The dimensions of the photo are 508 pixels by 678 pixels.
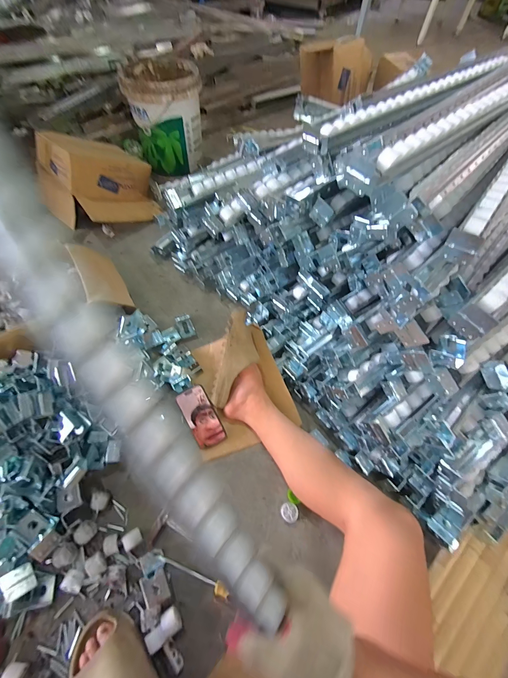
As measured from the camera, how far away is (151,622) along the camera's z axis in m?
0.51

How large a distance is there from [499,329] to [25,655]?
1.08 m

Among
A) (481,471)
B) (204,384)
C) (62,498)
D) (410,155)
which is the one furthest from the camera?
(204,384)

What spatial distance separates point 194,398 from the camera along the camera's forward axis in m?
0.68

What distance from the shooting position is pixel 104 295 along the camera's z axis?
0.80 m

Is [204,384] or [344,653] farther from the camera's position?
[204,384]

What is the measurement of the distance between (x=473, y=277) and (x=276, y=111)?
5.811 ft

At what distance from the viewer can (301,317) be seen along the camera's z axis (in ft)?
2.50

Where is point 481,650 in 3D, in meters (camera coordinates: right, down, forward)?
(0.406, 0.555, 0.500)

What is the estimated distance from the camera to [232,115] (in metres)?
1.75

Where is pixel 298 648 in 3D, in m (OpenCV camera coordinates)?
(0.041, 0.284, 0.258)

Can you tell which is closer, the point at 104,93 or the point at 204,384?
the point at 204,384

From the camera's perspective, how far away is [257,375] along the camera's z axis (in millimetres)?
696

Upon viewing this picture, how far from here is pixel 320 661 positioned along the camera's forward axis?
258mm

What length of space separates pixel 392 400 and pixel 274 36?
2.68 m

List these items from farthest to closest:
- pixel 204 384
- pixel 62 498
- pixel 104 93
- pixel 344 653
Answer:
pixel 104 93
pixel 204 384
pixel 62 498
pixel 344 653

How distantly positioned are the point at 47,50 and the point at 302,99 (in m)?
1.26

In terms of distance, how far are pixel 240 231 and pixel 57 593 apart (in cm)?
85.8

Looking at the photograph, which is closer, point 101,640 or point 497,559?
point 101,640

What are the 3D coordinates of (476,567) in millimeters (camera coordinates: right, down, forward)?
(454, 467, 573)

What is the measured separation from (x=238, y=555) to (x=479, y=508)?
21.28 inches

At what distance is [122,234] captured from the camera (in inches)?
43.22

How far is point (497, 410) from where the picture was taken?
1.812ft
